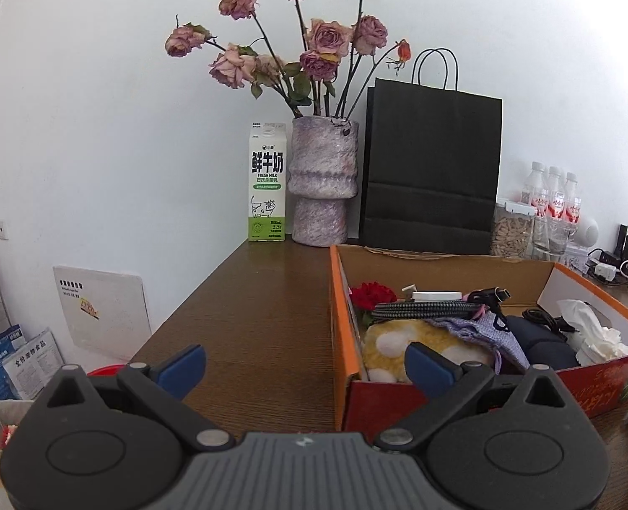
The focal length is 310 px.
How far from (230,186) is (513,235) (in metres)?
0.622

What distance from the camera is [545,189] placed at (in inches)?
22.49

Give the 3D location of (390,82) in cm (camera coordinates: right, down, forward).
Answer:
(14.1, -31.8, 50.4)

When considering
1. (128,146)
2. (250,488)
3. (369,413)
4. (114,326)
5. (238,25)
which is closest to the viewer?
(250,488)

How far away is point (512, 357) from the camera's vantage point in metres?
0.175

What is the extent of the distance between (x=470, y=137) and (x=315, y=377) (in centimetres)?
50.4

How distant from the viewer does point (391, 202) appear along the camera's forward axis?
553 mm

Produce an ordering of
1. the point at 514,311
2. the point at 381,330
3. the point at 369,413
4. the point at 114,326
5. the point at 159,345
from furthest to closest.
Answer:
the point at 114,326, the point at 514,311, the point at 159,345, the point at 381,330, the point at 369,413

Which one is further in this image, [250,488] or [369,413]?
[369,413]

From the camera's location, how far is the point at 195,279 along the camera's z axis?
0.767 m

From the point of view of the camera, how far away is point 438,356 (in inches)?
4.51

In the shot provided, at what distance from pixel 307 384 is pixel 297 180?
404 mm

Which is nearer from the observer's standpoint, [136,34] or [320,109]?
[320,109]

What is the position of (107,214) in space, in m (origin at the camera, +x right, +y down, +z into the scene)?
(-0.577, -0.119, 0.734)

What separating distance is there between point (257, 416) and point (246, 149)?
585 millimetres

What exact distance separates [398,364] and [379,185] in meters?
0.399

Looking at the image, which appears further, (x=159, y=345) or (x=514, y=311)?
(x=514, y=311)

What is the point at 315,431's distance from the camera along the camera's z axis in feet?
0.616

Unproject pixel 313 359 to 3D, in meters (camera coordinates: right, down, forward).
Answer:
(0.000, 0.093, 0.269)

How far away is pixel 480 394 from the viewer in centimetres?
7.6

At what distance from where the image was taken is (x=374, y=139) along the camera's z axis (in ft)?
1.727

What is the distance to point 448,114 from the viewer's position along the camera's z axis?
0.502 meters

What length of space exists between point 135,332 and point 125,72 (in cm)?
76.8
